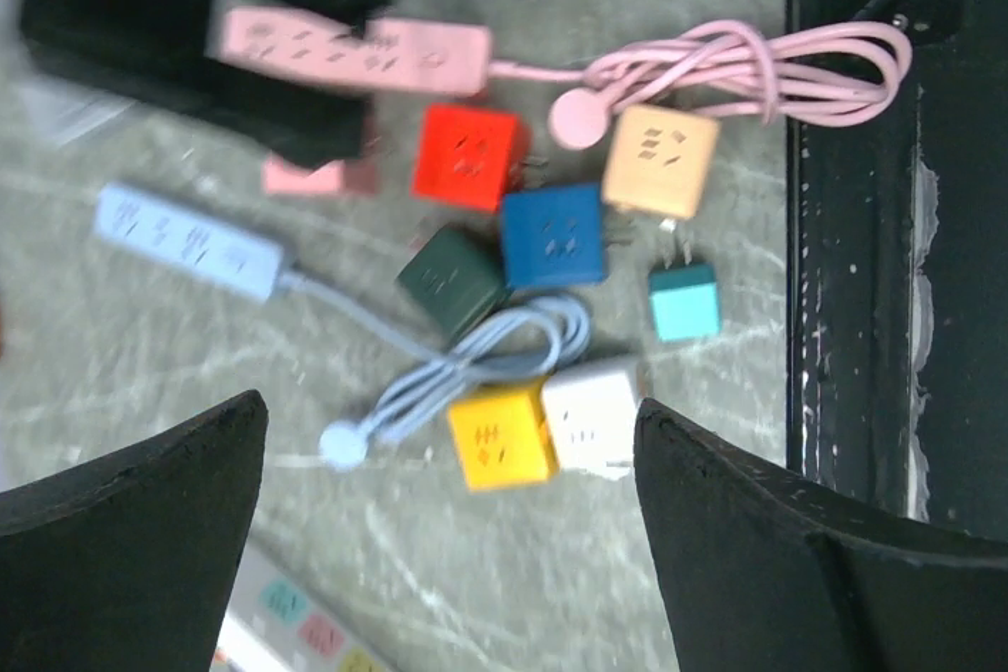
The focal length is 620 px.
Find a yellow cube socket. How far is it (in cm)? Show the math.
Pixel: (496, 419)
Endpoints: (494, 388), (509, 486)
Size in pixels = sqrt((509 - 494)**2 + (486 - 388)**2) = 99 px
True size ~ 6.5 cm
Distance from the camera = focal length * true size / size in pixels = 620 * 6.5 / 99 = 40.7 cm
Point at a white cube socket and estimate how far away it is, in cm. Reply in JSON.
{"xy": [595, 390], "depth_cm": 37.8}
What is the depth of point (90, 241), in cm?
54.1
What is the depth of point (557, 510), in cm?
45.8
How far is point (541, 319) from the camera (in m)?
0.411
